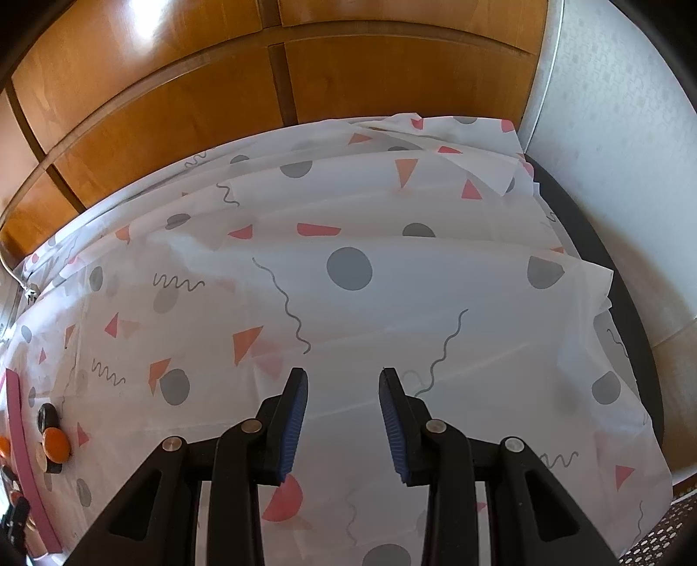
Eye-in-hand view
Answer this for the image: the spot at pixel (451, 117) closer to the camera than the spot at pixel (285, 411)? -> No.
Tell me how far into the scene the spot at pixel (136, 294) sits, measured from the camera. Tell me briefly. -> Approximately 21.5 cm.
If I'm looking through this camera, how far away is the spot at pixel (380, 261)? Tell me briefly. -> Looks like 17.0 cm.
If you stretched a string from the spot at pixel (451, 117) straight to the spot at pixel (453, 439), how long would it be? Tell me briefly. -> Just about 30.7 cm.
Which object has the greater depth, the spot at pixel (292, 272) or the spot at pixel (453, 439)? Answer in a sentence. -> The spot at pixel (292, 272), it's more distant.
